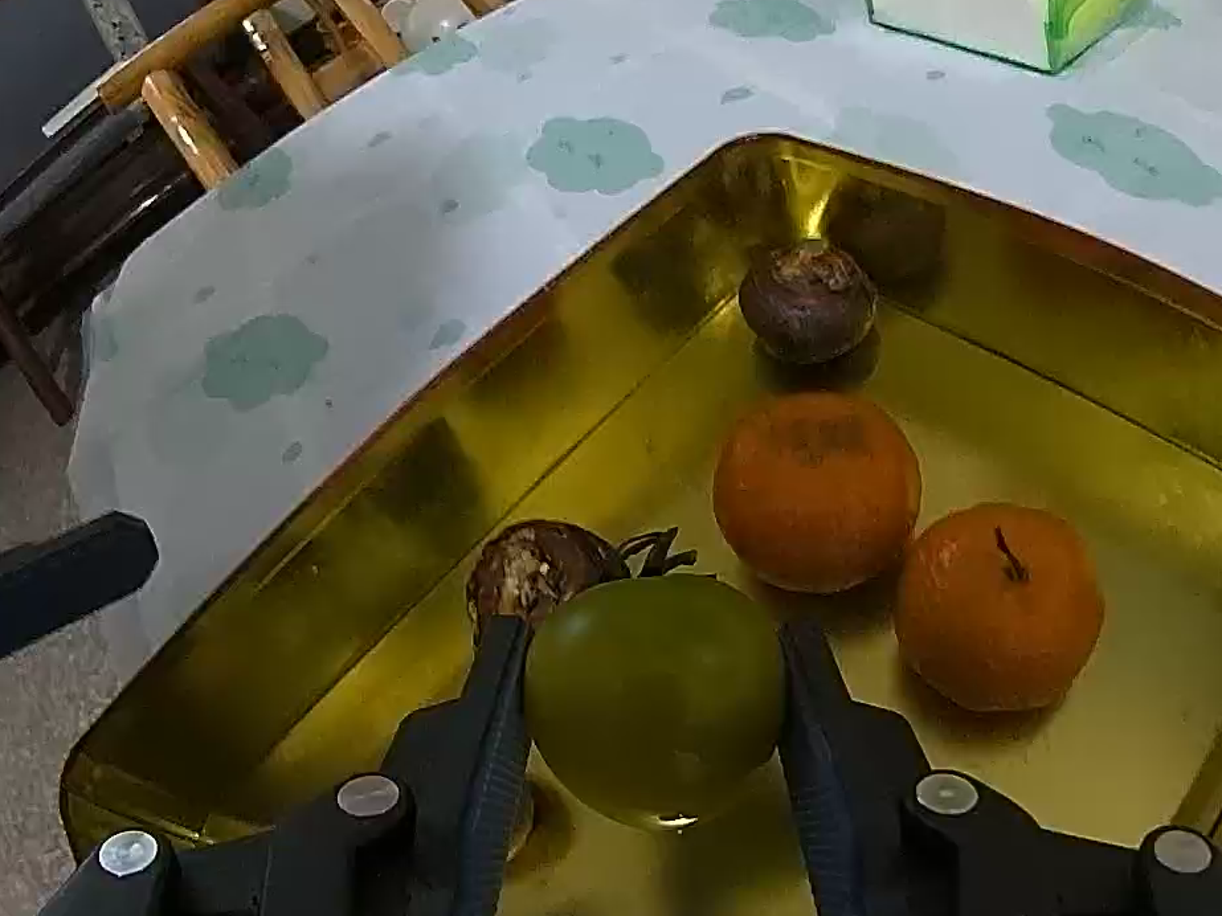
Question: Determine if the green tomato at (653,692) sits right or left of the oranges at (998,608) in the picture.
Answer: left

Question: is a 5 centimetres opening between the fingers too small for the green tomato at (653,692)?
Answer: no

